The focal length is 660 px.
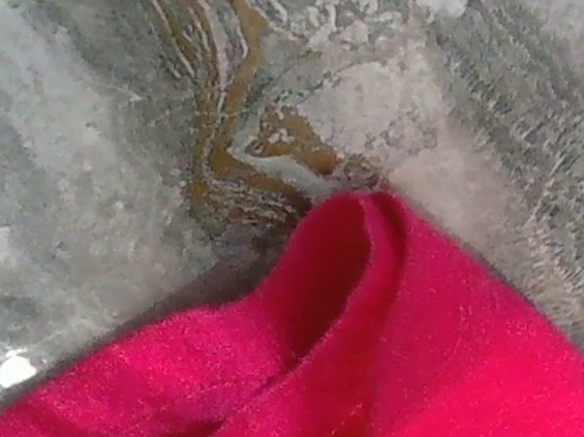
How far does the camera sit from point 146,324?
101 mm

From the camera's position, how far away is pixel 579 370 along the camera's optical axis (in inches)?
4.62

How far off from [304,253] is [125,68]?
35mm

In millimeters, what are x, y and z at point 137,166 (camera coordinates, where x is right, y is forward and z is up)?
(-20, 91, 7)

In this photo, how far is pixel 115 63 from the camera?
0.280 ft

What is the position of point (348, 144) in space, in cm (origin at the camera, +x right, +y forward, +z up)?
(0.8, 9.5, 1.1)

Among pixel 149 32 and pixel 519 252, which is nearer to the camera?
pixel 149 32

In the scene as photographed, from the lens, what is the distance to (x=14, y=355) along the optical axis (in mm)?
99

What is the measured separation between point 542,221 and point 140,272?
2.53 inches

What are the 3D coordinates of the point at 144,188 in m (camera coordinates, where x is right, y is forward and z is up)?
(-0.020, 0.093, 0.004)

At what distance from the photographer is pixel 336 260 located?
9.9cm

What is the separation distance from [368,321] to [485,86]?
0.039 m

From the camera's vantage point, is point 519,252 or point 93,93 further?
point 519,252

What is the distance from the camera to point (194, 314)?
0.100 meters

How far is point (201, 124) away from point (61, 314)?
0.035m

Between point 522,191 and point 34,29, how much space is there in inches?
2.88

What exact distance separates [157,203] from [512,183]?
2.13 inches

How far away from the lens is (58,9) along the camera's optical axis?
3.22 inches

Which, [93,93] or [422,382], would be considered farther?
[422,382]

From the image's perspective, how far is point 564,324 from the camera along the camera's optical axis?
0.117 metres

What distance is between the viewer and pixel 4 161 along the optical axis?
3.46 inches
